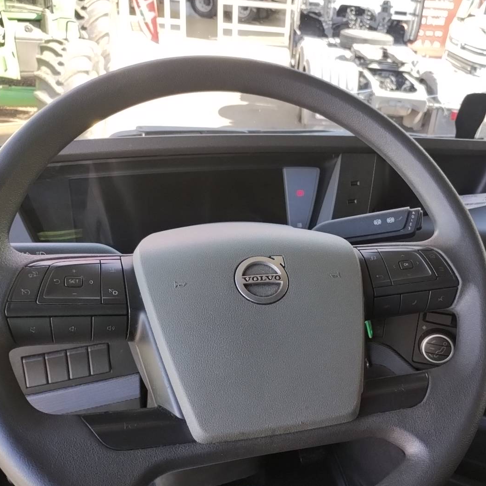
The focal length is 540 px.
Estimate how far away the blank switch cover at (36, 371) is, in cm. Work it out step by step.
Endpoints: (32, 355), (37, 386)
True span ≈ 3.6 cm
Span in the image = √((37 − 32)² + (386 − 355)²) = 31 px
Depth = focal length × true span ÷ span in the image = 540 × 3.6 ÷ 31 = 62.7 cm
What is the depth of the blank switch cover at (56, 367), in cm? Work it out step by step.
Endpoints: (54, 351), (59, 382)
True span ≈ 3.5 cm
Span in the image = √((59 − 54)² + (382 − 351)²) = 31 px
Depth = focal length × true span ÷ span in the image = 540 × 3.5 ÷ 31 = 61.0 cm
